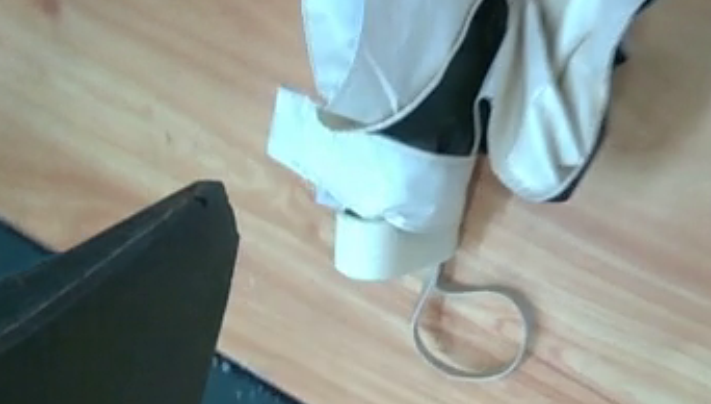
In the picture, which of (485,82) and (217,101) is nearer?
(485,82)

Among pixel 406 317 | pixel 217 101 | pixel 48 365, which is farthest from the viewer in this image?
pixel 217 101

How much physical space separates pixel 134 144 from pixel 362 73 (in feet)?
0.66

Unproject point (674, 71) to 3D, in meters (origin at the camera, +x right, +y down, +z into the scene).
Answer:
(0.115, -0.046, 0.307)

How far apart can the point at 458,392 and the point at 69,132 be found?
0.23 m

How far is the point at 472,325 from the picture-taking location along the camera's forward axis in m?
0.36

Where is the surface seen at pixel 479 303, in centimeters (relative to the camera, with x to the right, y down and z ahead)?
(5.0, 4.0, 35.9)

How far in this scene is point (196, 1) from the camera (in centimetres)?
41.6

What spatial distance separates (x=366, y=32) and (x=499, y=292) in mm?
134

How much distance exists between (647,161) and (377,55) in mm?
115

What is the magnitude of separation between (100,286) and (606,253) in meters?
0.25

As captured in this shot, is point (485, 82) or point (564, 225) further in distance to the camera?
point (564, 225)

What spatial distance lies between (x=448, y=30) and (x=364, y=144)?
50 millimetres

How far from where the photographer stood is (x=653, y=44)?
310 millimetres

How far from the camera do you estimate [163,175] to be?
0.44 metres

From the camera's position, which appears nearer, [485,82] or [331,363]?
[485,82]

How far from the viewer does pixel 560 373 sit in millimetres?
345

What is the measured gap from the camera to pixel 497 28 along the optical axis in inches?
11.73

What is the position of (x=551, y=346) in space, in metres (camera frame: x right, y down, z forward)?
(0.077, 0.056, 0.346)

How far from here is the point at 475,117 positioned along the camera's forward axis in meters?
0.31

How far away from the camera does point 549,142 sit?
0.29 metres

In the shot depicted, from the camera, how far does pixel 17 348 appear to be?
0.09 metres

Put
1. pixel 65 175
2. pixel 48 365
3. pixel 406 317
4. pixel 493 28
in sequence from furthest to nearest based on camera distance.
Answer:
pixel 65 175 > pixel 406 317 > pixel 493 28 > pixel 48 365
